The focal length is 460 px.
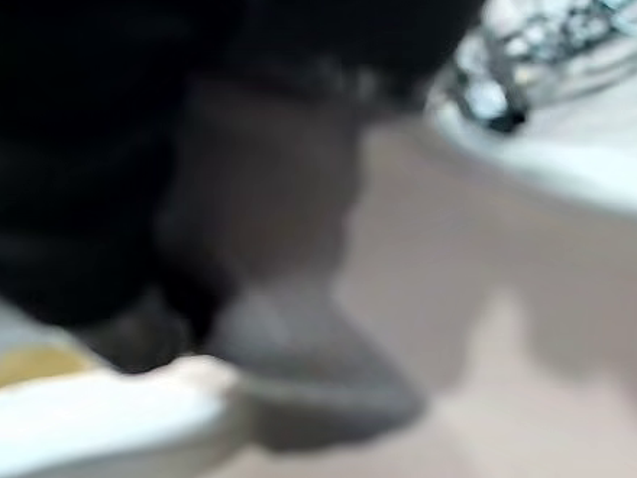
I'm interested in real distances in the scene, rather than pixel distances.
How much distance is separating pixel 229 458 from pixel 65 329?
43 millimetres

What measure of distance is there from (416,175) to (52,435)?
0.298 ft

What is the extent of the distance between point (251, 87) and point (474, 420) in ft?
0.228

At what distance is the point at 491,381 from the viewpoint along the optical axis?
0.278 feet

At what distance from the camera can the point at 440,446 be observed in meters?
0.083

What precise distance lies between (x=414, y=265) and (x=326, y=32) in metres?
0.041

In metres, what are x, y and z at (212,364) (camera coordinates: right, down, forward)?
(-0.024, 0.029, 0.101)

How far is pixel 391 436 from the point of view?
0.086m

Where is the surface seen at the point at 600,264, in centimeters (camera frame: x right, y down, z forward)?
(4.8, 0.5, 8.4)

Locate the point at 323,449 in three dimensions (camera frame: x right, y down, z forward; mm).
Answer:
(1, 42, 88)

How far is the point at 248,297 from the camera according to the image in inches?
3.43

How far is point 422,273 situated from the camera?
0.283 feet

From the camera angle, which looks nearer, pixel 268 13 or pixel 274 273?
pixel 268 13

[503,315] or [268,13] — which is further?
[503,315]

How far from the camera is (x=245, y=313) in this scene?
89 millimetres

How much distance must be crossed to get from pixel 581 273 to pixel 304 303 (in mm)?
48

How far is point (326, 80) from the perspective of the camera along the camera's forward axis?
0.247 feet

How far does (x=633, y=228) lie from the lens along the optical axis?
0.275ft

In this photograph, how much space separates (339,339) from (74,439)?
61 millimetres

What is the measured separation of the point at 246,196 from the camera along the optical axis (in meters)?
0.080

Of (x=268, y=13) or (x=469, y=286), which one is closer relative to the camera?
(x=268, y=13)
